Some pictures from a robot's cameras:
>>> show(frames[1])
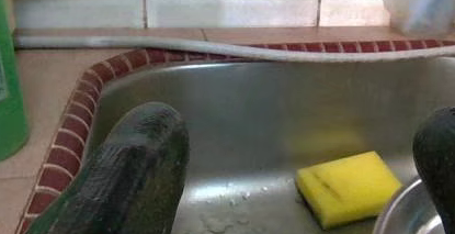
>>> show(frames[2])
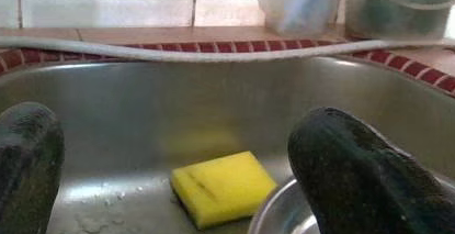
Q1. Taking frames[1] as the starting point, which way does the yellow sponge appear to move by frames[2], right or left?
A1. left

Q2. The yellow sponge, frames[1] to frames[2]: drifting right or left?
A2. left

